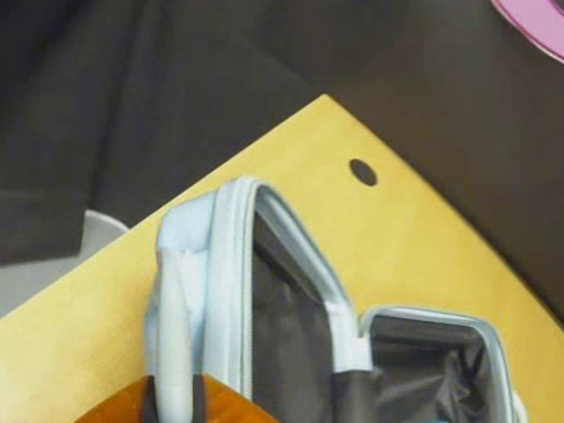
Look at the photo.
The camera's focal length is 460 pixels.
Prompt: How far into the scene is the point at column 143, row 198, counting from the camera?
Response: ~108.4 cm

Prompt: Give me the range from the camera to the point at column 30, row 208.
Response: ~87.9 cm

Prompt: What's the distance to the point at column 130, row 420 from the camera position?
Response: ~10.5 cm

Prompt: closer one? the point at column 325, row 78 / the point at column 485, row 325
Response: the point at column 485, row 325

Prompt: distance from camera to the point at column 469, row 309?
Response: ~61.9 cm

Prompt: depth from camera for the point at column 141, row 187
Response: ~106.1 cm

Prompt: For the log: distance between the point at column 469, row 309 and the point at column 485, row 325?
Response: ~14.2 cm

